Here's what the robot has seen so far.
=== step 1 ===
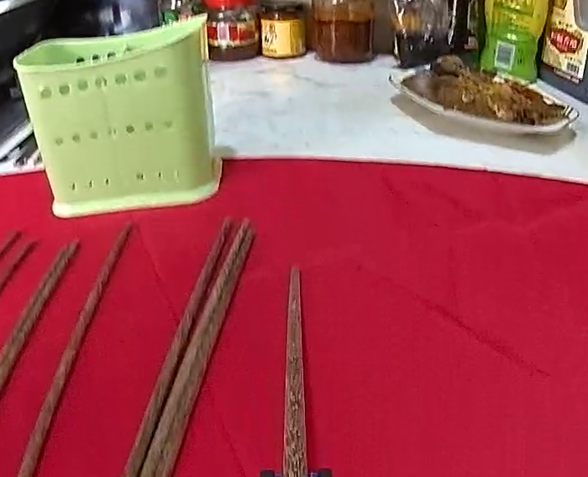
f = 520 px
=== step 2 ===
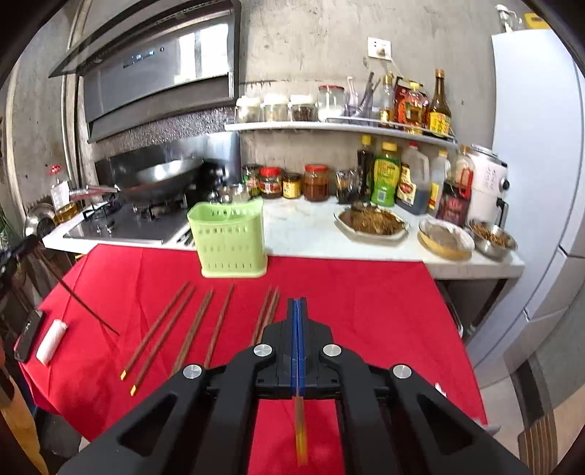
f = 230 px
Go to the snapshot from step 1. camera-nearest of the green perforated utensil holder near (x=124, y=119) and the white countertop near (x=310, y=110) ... green perforated utensil holder
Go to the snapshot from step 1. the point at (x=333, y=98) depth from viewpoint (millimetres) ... 622
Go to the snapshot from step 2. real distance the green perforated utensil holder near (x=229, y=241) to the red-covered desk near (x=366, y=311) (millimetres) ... 282
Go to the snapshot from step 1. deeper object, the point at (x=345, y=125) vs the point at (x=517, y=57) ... point at (x=517, y=57)
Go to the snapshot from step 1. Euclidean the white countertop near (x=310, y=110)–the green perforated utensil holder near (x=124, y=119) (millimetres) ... 270
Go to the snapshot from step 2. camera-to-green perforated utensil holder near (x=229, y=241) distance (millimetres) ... 412
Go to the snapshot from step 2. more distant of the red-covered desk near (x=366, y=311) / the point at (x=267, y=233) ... point at (x=267, y=233)
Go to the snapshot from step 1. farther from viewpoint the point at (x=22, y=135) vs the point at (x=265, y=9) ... point at (x=265, y=9)
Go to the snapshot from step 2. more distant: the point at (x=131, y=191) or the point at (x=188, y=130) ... point at (x=188, y=130)
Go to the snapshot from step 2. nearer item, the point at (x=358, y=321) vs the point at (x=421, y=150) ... point at (x=358, y=321)
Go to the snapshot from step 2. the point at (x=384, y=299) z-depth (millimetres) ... 398
